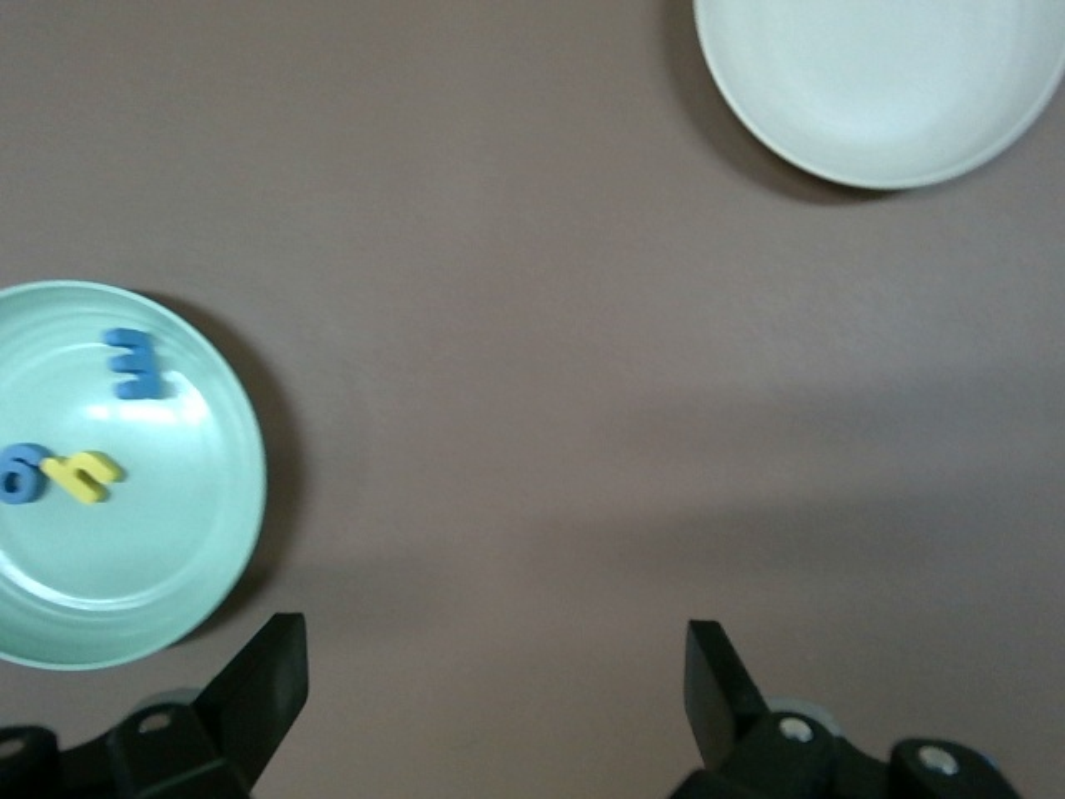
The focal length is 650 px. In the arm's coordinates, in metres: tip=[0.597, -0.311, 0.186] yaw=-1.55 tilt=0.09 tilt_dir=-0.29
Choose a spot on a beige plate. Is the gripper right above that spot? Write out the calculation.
Beige plate: pixel (882, 84)
Where the gripper would land: (510, 519)
Error right in the image ≈ 0.210 m
Error up in the image ≈ 0.234 m
Image right, in the arm's axes = (cos(yaw), sin(yaw)) = (cos(-1.55), sin(-1.55)) = (0.021, -1.000)
Image up, in the arm's axes = (-sin(yaw), cos(yaw)) = (1.000, 0.021)
Move = error right × image right + error up × image up = 0.210 × (0.021, -1.000) + 0.234 × (1.000, 0.021) = (0.238, -0.205) m
New position = tip + move = (0.597, -0.311) + (0.238, -0.205) = (0.835, -0.516) m
Length of the move = √(0.238² + (-0.205)²) = 0.314 m
Lined up (within 0.02 m)? 0.314 ≥ 0.02, so no
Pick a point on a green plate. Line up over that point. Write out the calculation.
Green plate: pixel (182, 550)
Where the gripper would land: (510, 519)
Error right in the image ≈ -0.177 m
Error up in the image ≈ -0.010 m
Image right, in the arm's axes = (cos(yaw), sin(yaw)) = (cos(-1.55), sin(-1.55)) = (0.021, -1.000)
Image up, in the arm's axes = (-sin(yaw), cos(yaw)) = (1.000, 0.021)
Move = error right × image right + error up × image up = -0.177 × (0.021, -1.000) + (-0.010) × (1.000, 0.021) = (-0.014, 0.177) m
New position = tip + move = (0.597, -0.311) + (-0.014, 0.177) = (0.583, -0.134) m
Length of the move = √((-0.014)² + 0.177²) = 0.178 m
Lined up to begin with (within 0.02 m)? 0.178 ≥ 0.02, so no
